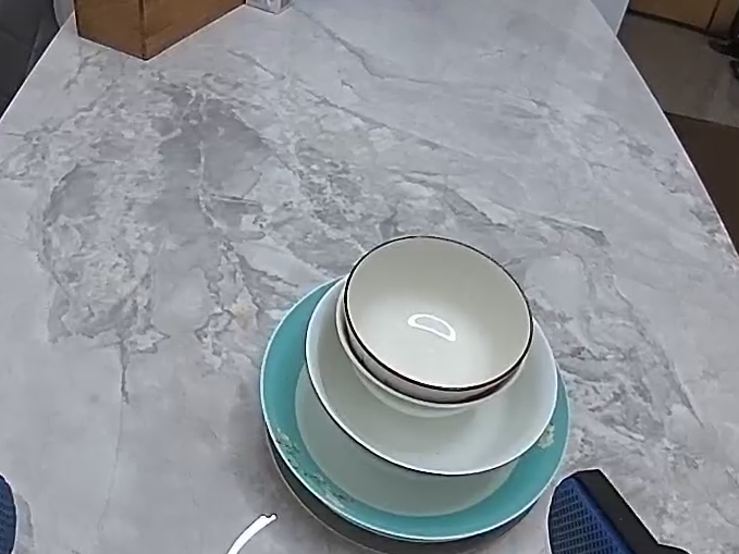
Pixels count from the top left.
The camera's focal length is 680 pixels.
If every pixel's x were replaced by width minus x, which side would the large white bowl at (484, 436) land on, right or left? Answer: left
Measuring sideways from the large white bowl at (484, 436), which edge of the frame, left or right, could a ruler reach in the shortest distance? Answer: right
